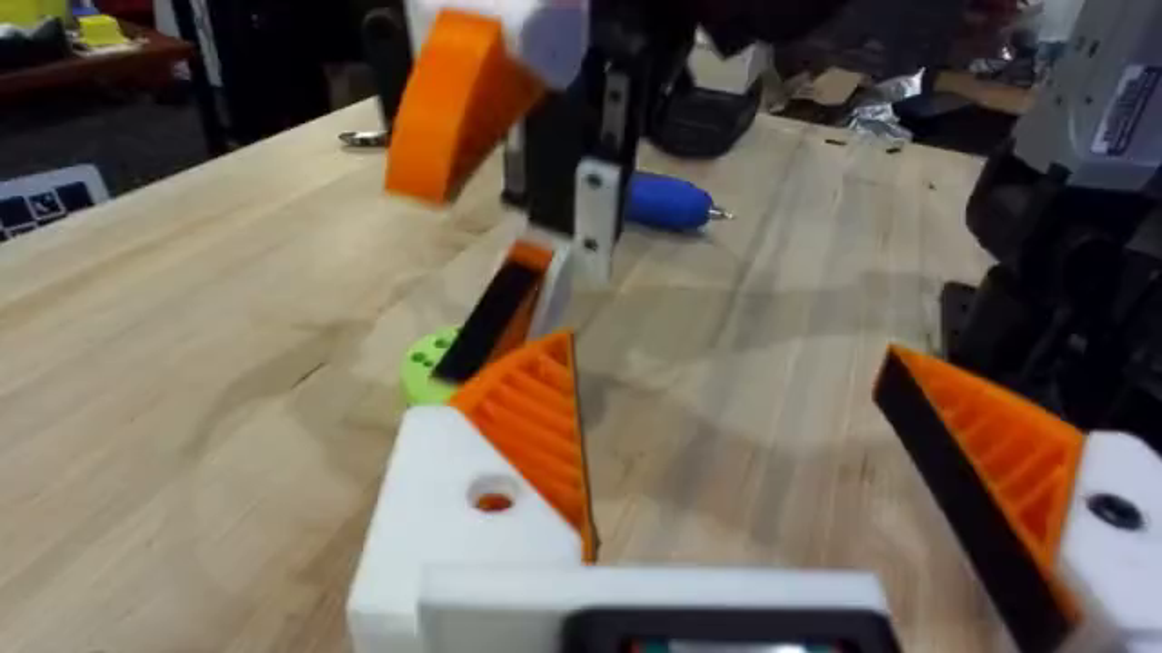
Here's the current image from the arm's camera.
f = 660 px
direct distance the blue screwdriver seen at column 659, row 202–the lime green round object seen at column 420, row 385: 303mm.
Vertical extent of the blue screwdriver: 45mm.
